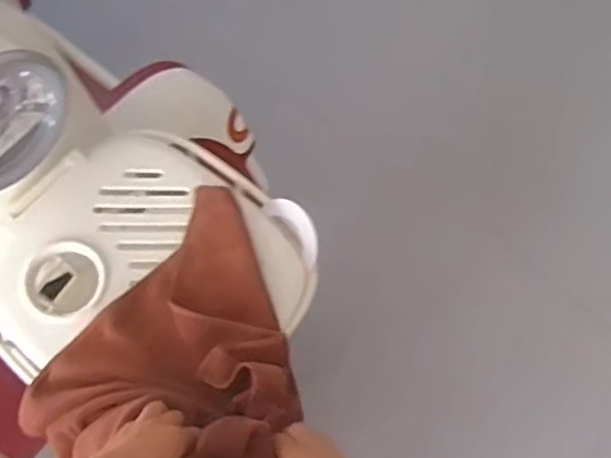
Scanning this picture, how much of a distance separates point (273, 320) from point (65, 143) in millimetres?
320

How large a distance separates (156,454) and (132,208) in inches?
12.37

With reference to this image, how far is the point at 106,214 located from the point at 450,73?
1.297m

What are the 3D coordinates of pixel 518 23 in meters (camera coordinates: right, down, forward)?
(0.535, -0.515, 1.768)

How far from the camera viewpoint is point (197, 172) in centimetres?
81.6

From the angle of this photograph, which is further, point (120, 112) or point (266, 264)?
point (120, 112)

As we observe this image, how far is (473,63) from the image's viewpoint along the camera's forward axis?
1.825 metres

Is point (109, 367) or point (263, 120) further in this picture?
point (263, 120)

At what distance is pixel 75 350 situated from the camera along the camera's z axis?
0.695 m

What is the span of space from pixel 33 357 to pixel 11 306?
6.3 centimetres

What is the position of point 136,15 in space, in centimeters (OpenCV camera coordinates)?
(-39.5, -49.8, 163.5)

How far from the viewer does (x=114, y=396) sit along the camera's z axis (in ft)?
2.139

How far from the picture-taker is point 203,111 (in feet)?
3.391

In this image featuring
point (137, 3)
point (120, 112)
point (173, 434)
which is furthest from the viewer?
point (137, 3)

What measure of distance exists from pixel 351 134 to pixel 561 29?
0.580m

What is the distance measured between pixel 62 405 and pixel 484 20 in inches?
58.66

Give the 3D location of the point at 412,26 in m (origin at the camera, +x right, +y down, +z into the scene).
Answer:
(0.278, -0.527, 1.835)

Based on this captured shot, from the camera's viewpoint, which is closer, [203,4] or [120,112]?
[120,112]

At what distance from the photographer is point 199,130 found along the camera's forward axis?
3.398 feet

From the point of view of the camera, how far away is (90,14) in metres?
1.573

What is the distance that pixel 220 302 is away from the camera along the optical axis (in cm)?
71.0

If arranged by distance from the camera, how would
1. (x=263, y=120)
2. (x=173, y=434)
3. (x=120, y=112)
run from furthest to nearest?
1. (x=263, y=120)
2. (x=120, y=112)
3. (x=173, y=434)

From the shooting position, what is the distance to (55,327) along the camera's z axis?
0.728m
